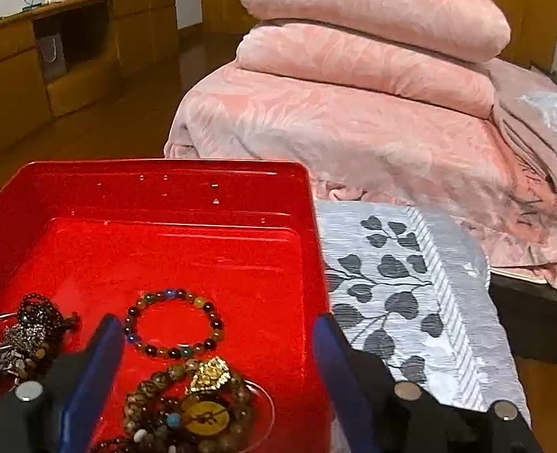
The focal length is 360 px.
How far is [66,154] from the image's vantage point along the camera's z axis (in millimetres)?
1330

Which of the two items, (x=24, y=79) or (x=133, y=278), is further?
(x=24, y=79)

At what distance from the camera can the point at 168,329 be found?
22.7 centimetres

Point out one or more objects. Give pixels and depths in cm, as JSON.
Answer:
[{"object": "red tray", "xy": [160, 200], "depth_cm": 29.0}, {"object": "round gold pendant", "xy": [207, 417], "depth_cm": 16.8}, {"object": "bed", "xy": [395, 129], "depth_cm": 64.8}, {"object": "desk", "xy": [406, 270], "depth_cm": 28.4}]

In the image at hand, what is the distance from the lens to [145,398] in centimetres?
17.0

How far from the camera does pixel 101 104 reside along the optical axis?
176.7 centimetres

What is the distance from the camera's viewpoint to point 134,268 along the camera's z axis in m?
0.27

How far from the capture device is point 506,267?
24.84 inches

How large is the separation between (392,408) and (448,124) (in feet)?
2.45

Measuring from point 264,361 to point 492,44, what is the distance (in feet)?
2.56

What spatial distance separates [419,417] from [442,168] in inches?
23.94

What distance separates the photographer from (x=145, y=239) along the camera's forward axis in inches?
11.55

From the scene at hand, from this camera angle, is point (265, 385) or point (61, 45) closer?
point (265, 385)

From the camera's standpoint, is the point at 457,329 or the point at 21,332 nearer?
the point at 21,332

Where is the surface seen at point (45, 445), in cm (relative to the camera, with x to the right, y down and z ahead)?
(-4.6, 4.6, 5.3)

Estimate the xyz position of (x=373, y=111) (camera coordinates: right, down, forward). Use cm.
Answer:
(19.7, -22.9, 69.0)

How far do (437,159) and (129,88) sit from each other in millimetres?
1957

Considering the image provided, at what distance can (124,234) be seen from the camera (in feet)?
0.97
